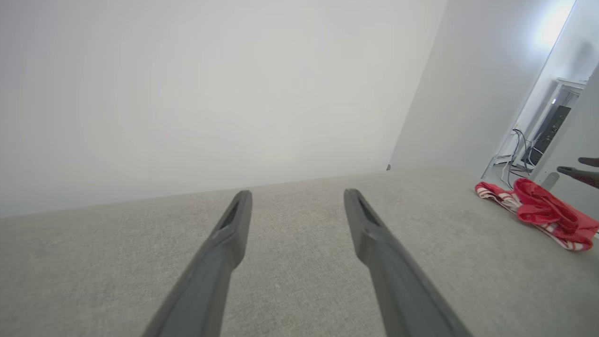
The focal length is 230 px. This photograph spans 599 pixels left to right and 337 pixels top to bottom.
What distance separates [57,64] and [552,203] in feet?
2.538

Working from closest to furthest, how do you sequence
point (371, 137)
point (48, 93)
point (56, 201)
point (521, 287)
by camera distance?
point (521, 287), point (48, 93), point (56, 201), point (371, 137)

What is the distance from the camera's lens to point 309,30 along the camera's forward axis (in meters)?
0.439

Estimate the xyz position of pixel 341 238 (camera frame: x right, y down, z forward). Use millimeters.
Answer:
(47, 81, 276)

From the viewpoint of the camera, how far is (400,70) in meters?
0.612

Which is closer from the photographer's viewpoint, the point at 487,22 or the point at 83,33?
the point at 83,33

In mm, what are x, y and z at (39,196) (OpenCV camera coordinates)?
(-423, 47, 359)

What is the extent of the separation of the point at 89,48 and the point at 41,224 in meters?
0.235

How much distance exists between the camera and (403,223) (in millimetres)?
319

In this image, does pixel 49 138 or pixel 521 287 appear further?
pixel 49 138

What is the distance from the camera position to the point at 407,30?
21.99 inches

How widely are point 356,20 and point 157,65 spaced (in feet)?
1.278

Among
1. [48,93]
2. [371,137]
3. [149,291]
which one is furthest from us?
[371,137]

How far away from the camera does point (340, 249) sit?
0.853 ft

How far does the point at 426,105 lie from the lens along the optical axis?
0.747m

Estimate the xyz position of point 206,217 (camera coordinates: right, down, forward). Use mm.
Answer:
(-112, 59, 283)

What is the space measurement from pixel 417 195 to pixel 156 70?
471 mm

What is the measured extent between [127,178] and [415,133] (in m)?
0.809

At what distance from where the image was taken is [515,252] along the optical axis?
0.303m

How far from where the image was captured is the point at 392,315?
6.3 centimetres

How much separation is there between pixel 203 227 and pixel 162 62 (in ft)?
0.888

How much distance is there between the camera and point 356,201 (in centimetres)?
9.6

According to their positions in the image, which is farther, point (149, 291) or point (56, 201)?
point (56, 201)
